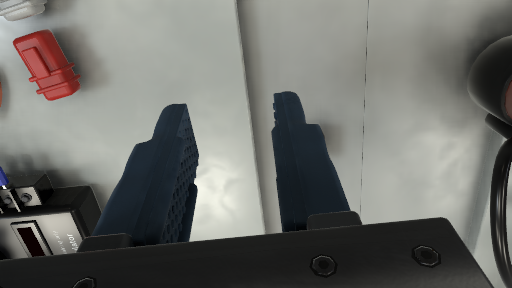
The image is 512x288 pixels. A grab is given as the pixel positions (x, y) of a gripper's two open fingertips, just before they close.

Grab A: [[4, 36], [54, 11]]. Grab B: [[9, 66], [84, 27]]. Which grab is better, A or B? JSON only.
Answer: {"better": "B", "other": "slips"}

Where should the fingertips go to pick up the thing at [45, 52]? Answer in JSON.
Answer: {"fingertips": [[26, 73], [85, 51]]}

